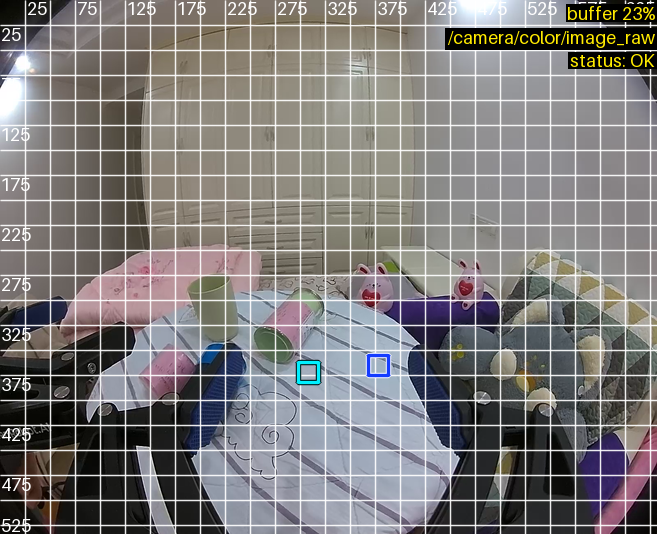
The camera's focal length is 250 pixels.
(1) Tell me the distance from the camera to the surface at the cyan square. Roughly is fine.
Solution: 13 in.
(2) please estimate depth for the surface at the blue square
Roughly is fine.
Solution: 14 in.
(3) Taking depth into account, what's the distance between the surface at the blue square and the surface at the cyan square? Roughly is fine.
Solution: 4 in.
